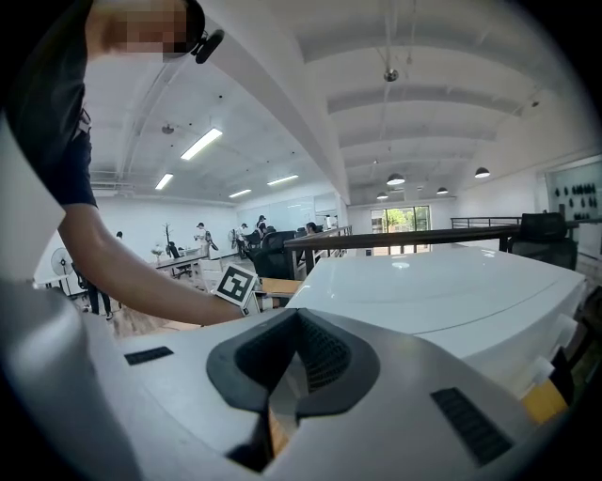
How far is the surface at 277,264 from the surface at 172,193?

6.04 m.

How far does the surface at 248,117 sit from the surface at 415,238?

3.75 m.

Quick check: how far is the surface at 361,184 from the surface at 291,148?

3.68 m.

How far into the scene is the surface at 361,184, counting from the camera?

6.01 m.

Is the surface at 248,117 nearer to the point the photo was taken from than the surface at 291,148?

Yes.

